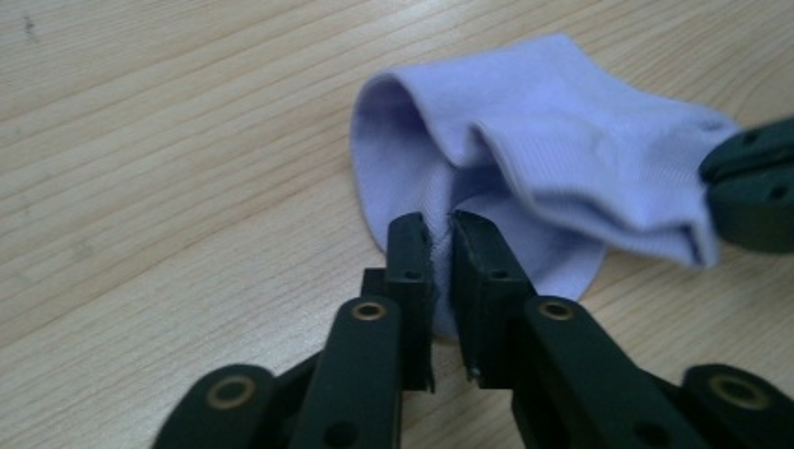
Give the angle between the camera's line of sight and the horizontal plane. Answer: approximately 66 degrees
